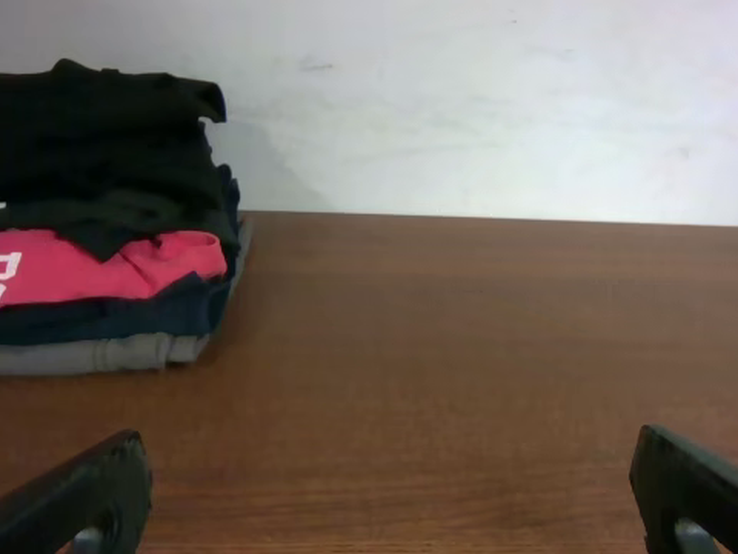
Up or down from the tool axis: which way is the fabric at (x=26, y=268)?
Down
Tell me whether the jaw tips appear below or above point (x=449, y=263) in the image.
Below
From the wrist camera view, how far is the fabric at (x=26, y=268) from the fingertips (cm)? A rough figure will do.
35 centimeters
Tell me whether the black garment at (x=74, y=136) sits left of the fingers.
Yes
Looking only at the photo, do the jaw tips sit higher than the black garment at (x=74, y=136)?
No
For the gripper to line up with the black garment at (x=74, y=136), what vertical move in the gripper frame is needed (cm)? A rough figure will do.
1 centimeter up
